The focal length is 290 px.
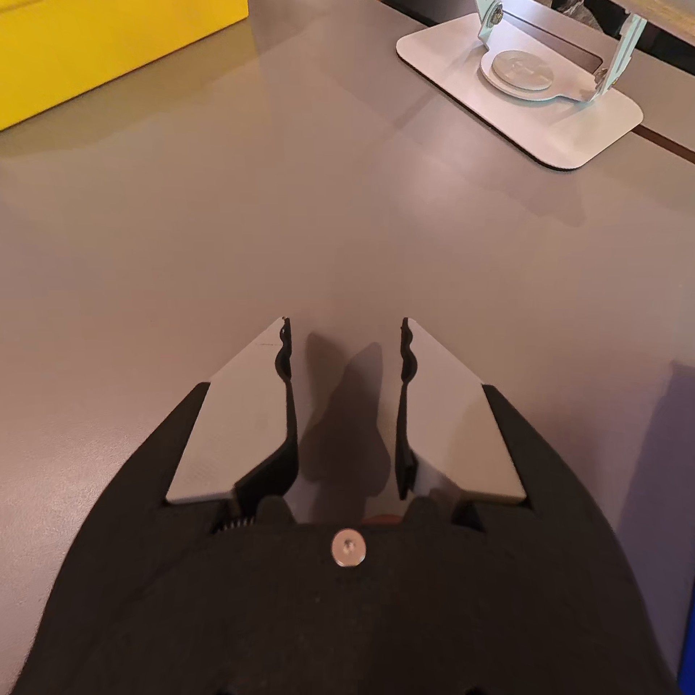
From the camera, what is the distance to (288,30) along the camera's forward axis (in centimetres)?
29.5

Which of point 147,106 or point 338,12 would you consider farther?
point 338,12

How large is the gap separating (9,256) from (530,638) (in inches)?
10.88

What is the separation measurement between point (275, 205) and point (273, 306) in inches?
3.23

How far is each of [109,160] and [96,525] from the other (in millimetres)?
255

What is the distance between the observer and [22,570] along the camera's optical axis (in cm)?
12.0

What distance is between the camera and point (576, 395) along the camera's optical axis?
0.575 ft

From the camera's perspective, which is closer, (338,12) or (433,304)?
(433,304)

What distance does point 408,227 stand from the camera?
0.696 feet

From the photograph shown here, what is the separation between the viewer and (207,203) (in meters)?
0.201

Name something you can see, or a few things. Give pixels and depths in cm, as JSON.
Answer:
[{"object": "bare worktop", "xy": [338, 225], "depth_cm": 20.6}]

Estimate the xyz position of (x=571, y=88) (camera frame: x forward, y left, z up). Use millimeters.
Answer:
(290, -223, 258)

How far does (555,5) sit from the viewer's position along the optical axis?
5.091 feet

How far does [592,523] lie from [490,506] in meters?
0.019

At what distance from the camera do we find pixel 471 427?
7.7 cm

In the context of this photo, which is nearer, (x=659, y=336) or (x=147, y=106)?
(x=659, y=336)

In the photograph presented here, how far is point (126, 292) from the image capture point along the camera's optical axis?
0.171m

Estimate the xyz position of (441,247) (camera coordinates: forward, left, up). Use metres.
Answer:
(0.208, -0.067, 0.072)
